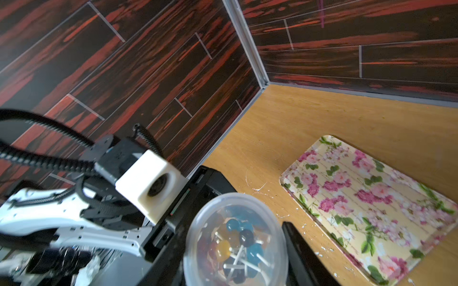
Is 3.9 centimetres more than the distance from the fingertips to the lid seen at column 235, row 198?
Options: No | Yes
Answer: Yes
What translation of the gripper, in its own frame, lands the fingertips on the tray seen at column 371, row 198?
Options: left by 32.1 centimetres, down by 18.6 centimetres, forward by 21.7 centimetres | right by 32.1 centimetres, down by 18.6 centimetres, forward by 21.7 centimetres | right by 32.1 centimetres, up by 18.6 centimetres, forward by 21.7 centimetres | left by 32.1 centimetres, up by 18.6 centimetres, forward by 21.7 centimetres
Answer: right by 32.1 centimetres, down by 18.6 centimetres, forward by 21.7 centimetres
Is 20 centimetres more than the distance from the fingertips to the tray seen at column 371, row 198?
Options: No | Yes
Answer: No
